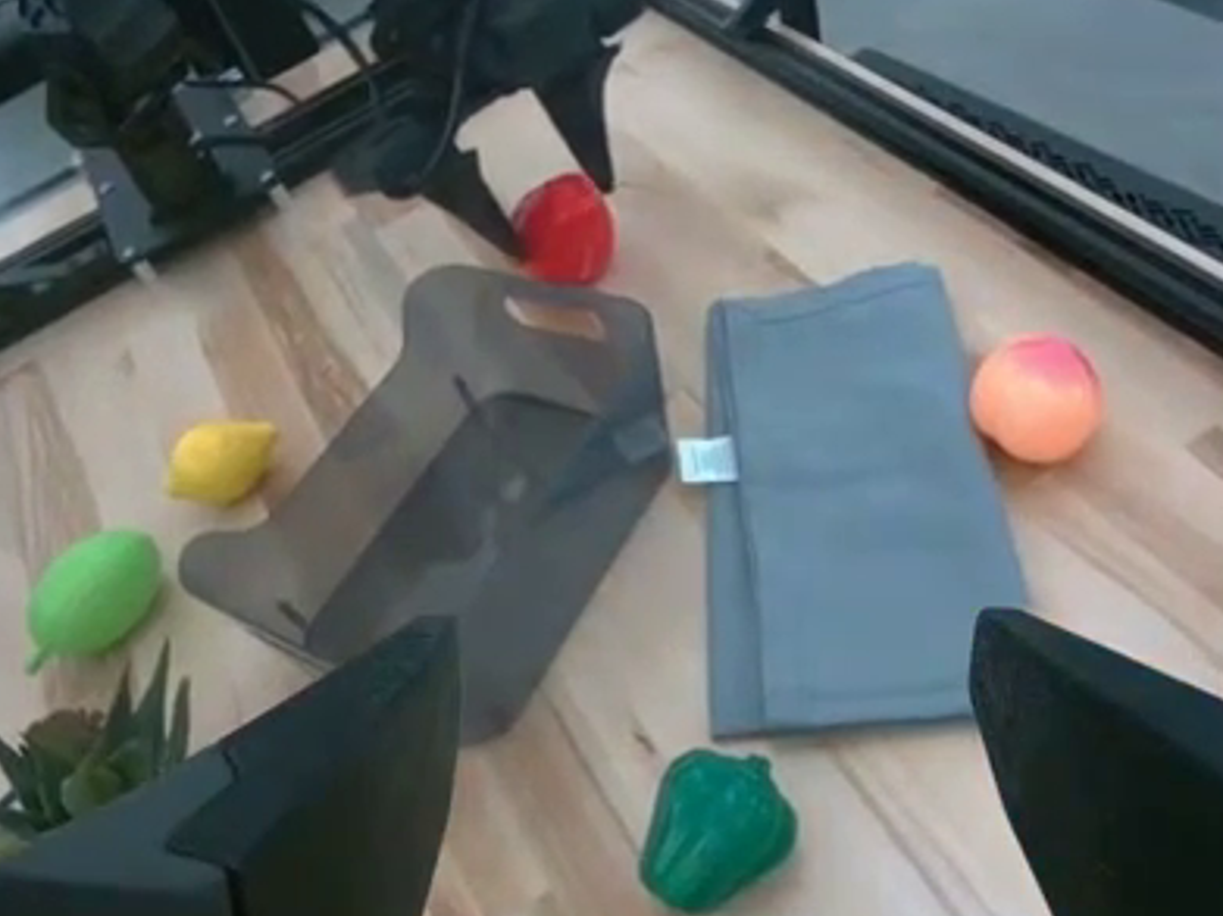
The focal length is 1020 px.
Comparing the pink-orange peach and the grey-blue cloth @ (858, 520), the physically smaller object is the pink-orange peach.
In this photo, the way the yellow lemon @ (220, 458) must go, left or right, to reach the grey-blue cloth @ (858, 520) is right.
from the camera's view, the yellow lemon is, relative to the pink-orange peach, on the left.
